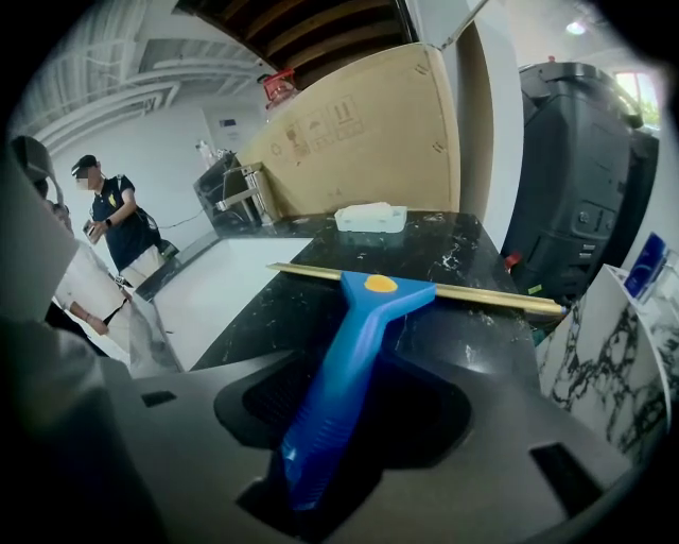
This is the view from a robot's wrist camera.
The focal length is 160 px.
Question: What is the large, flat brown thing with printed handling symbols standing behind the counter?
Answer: A cardboard box

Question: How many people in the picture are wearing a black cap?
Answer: One person

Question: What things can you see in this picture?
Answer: A squeegee, a dark countertop with a sink, a faucet, a small white dish, a large cardboard box, big black bins and people in the background.

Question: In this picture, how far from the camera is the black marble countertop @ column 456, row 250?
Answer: The camera is 18.1 cm from the black marble countertop @ column 456, row 250.

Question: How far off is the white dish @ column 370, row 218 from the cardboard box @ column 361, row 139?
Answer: About 14.7 cm, straight-line.

